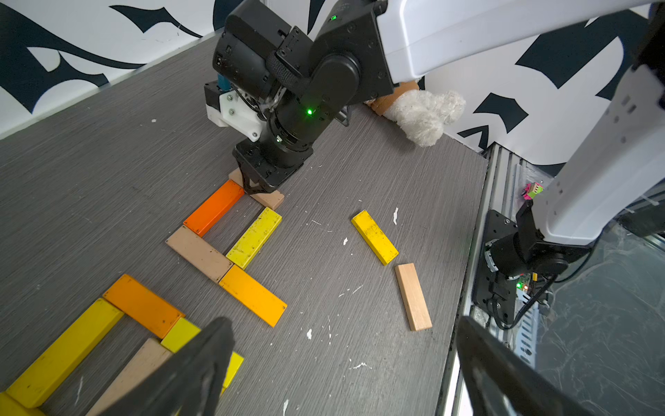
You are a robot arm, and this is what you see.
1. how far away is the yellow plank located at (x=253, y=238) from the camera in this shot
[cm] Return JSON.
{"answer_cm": 34.1}
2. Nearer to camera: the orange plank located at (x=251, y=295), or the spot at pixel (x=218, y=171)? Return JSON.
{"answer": "orange plank located at (x=251, y=295)"}
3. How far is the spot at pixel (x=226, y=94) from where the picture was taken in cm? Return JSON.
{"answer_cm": 28.0}
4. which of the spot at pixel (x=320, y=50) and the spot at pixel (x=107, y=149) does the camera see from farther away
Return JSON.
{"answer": "spot at pixel (x=107, y=149)"}
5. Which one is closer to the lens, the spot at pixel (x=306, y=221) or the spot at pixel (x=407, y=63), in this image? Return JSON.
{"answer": "spot at pixel (x=407, y=63)"}
